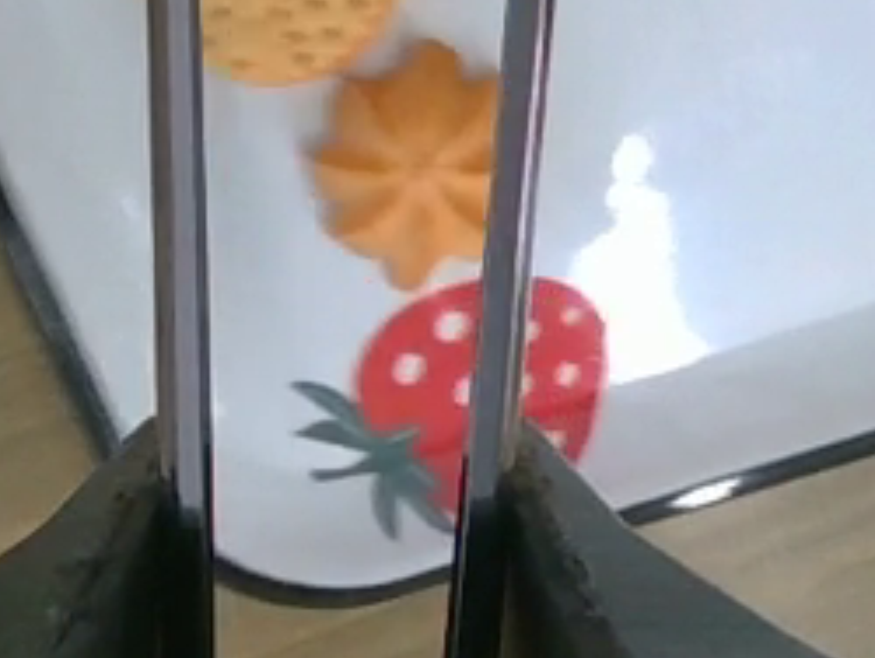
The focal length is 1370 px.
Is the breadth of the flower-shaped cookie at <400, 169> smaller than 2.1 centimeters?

Nope

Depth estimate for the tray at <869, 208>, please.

In this image, the depth of the tray at <869, 208> is roughly 25.1 centimeters.

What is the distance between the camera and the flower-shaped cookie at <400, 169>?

The z-distance from the camera to the flower-shaped cookie at <400, 169> is 24.7 centimeters.

